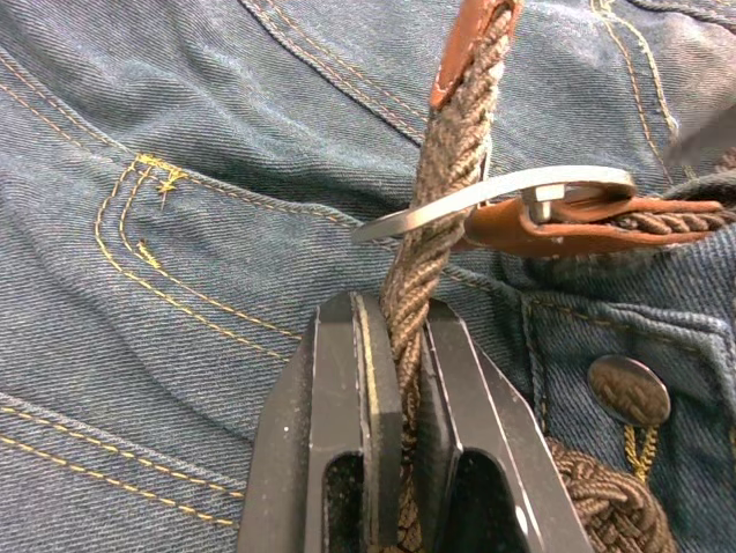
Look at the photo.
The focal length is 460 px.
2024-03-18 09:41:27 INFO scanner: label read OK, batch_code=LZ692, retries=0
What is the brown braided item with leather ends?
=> It is a belt.
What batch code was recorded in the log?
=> The batch code recorded was LZ692.
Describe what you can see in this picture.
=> Dark gripper jaws are closed around a brown braided belt with a silver buckle, lying over a blue denim garment with yellow stitching.
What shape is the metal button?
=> Round.
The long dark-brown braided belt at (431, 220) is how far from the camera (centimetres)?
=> 6.9 centimetres
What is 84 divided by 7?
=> 84 divided by 7 is 12.
